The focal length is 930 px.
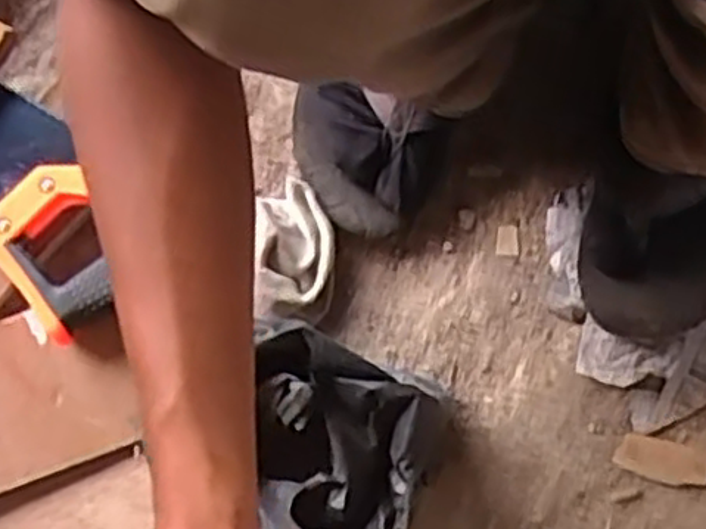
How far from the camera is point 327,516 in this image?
57.5 centimetres

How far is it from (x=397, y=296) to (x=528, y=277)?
0.302 feet

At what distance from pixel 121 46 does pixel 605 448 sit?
403 mm

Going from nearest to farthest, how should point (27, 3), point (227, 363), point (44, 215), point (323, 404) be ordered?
point (227, 363)
point (323, 404)
point (44, 215)
point (27, 3)

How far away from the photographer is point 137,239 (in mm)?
407

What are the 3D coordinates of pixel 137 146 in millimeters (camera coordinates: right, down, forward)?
(-93, -51, 408)

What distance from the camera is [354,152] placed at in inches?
24.76

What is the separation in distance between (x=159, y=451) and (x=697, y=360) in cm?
38.8

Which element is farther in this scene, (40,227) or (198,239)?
(40,227)

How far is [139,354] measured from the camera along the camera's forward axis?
405 mm

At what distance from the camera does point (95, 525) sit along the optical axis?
61.7 centimetres

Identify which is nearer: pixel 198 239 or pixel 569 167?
pixel 198 239

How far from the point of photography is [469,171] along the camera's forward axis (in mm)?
662

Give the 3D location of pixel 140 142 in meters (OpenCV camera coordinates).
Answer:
(-0.092, -0.053, 0.408)

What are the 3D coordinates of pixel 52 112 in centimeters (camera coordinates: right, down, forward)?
(-21.0, -10.6, 66.3)

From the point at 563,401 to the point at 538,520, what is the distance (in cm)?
8.1

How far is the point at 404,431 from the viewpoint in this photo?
1.868 feet

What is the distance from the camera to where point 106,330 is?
0.611 m

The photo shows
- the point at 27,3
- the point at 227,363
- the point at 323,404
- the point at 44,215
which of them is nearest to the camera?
the point at 227,363

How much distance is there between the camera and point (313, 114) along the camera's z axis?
2.090 ft

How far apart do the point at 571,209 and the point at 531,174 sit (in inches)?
1.52

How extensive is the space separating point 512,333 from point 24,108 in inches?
14.41

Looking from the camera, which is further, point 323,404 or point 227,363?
point 323,404
